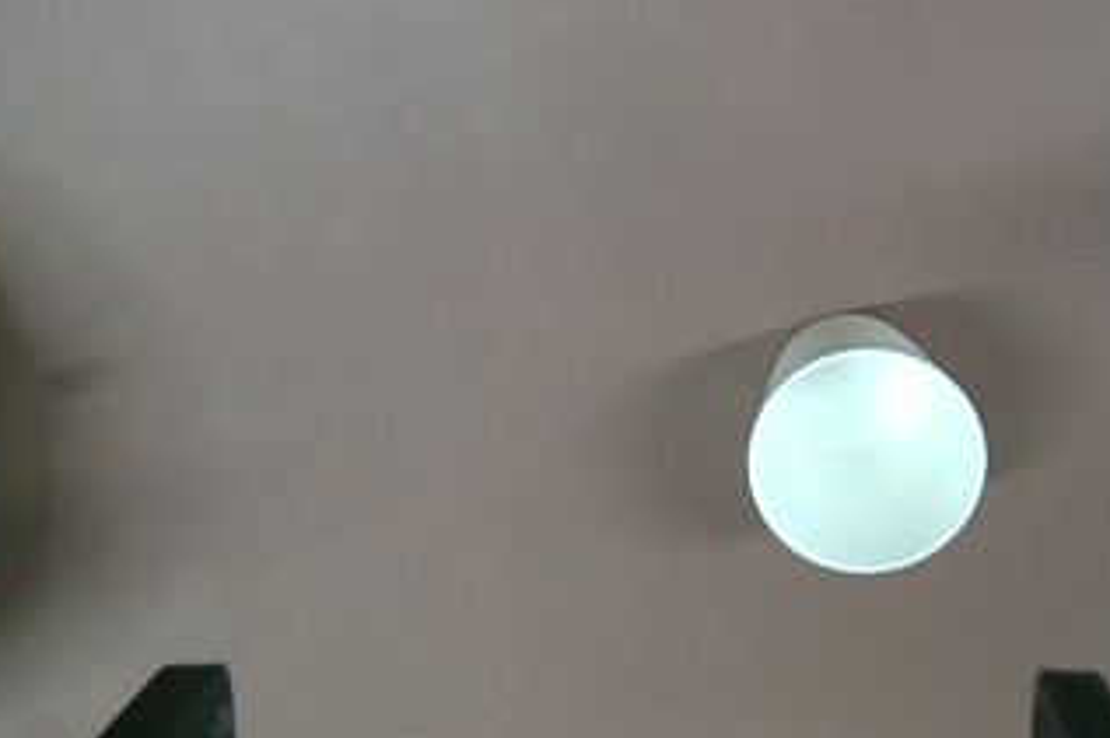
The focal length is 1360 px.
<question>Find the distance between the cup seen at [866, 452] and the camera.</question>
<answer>Approximately 43.7cm.</answer>
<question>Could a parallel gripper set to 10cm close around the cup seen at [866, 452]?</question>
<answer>Yes.</answer>
